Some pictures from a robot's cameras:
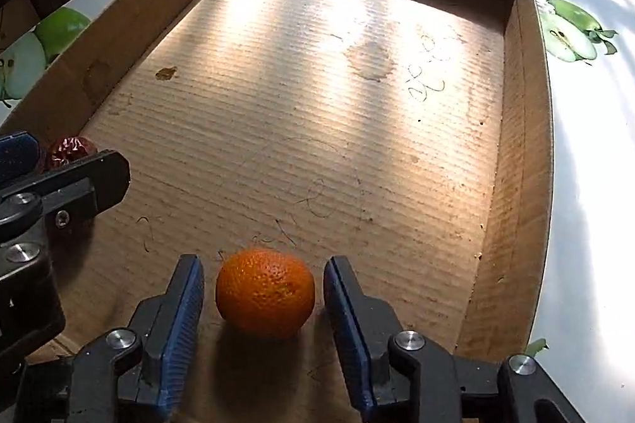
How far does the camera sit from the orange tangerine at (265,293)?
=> 10.4 cm.
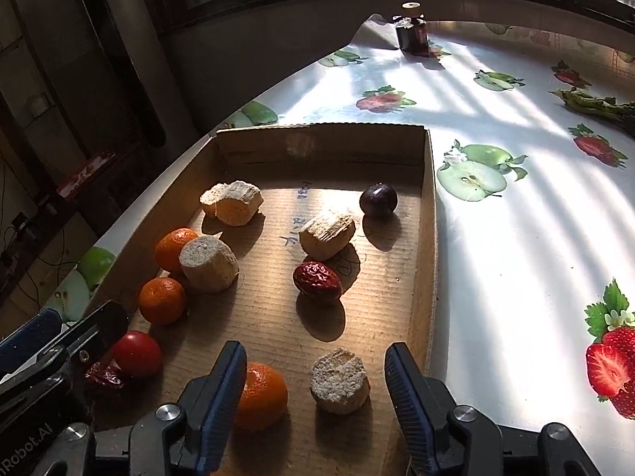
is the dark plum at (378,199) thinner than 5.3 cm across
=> Yes.
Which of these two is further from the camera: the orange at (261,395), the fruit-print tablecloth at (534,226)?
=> The fruit-print tablecloth.
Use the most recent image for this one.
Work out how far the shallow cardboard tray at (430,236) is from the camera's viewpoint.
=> 17.8 cm.
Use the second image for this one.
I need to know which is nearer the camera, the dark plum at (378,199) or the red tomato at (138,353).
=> The red tomato.
